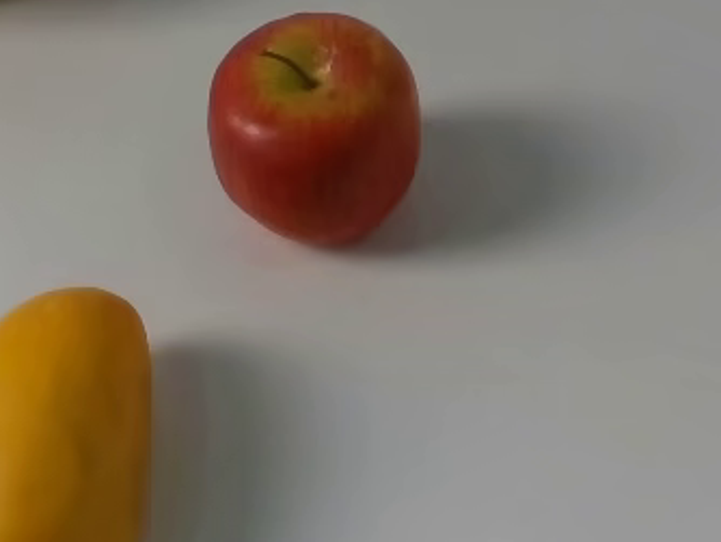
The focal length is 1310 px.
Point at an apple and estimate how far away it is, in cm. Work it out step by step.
Position in the image: (316, 130)
Edges: (314, 14), (314, 242)
Apparent size = 242 − 14 = 228 px
Actual size ≈ 8.3 cm
Depth = focal length × actual size ÷ apparent size = 1310 × 8.3 ÷ 228 = 47.7 cm
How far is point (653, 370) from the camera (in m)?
0.459
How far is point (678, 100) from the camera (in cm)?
55.0
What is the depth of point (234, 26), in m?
0.588
